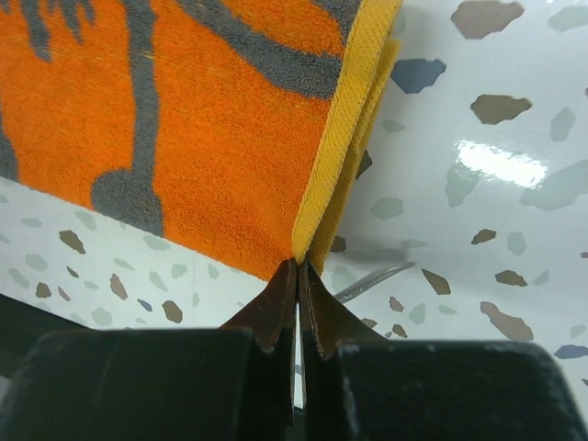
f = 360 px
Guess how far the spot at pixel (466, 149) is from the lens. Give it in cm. 13.9 centimetres
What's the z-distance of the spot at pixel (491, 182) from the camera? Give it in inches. 5.6 inches
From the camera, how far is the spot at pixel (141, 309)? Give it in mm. 242 millimetres
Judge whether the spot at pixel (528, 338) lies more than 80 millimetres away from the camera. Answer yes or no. yes
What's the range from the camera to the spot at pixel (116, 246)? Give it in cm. 21.9 centimetres
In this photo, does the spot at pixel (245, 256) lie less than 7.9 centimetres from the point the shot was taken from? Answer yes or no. no
